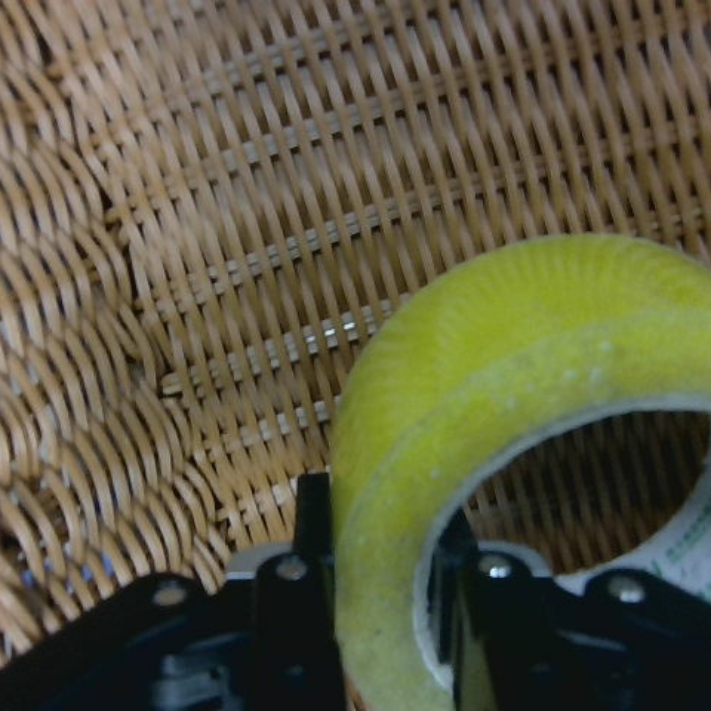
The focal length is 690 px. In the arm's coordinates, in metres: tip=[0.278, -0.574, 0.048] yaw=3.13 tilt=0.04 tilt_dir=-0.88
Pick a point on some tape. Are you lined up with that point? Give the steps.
Tape: at (553, 334)
Going straight down, the gripper lands at: (376, 521)
Offset right in the picture ≈ 0.026 m
Offset up in the picture ≈ 0.049 m
Picture right, in the arm's axes = (cos(yaw), sin(yaw)) = (cos(3.13), sin(3.13)) = (-1.000, 0.012)
Picture up, in the arm's axes = (-sin(yaw), cos(yaw)) = (-0.012, -1.000)
Move = offset right × picture right + offset up × picture up = 0.026 × (-1.000, 0.012) + 0.049 × (-0.012, -1.000) = (-0.027, -0.049) m
Target = tip + move = (0.278, -0.574) + (-0.027, -0.049) = (0.251, -0.623) m
Length of the move = √((-0.027)² + (-0.049)²) = 0.056 m
Lined up (within 0.02 m)? 0.056 ≥ 0.02, so no
